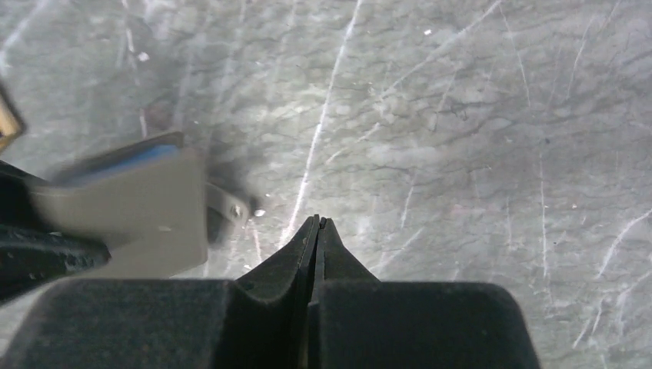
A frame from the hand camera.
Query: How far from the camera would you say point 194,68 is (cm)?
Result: 24 cm
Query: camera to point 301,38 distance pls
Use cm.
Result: 23 cm
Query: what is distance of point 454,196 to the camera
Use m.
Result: 0.23 m
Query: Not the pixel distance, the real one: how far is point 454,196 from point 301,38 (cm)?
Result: 15 cm
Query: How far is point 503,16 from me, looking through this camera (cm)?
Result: 21 cm
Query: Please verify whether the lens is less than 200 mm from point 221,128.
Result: no
